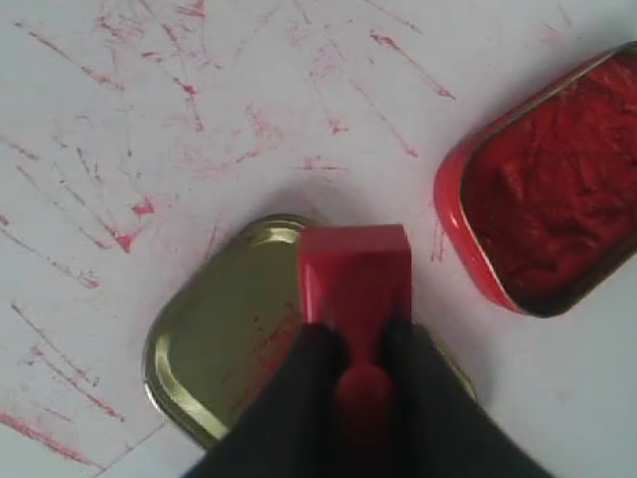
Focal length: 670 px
how far apart pixel <603, 257> and pixel <45, 115>
(in inches) Reply in plain English.
=> Looks like 9.3 inches.
How far is pixel <45, 115> from me, looking through this camera in inches? Reply in plain English.
=> Somewhere near 9.1 inches.
Does pixel <588, 228> appear deeper in the image than pixel <100, 200>?
=> yep
Straight-line distance, pixel <238, 450> to pixel <100, 200> in inches? Reply in plain English.
=> Around 6.9 inches, point to point.
